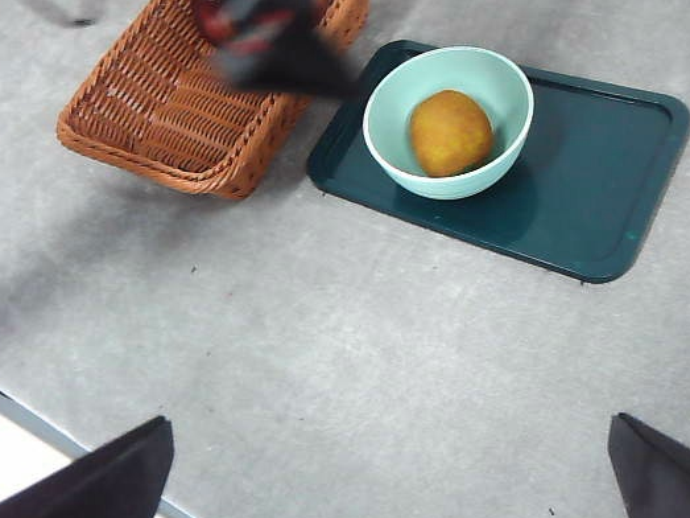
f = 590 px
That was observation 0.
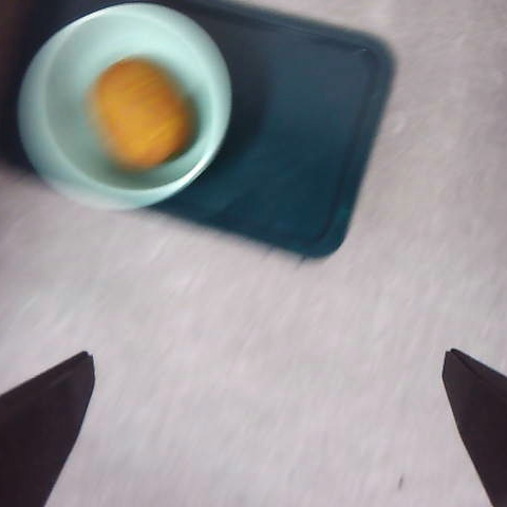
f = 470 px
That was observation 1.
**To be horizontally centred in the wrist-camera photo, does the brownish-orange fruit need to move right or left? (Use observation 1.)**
Right.

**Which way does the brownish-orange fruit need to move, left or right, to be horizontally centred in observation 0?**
Left.

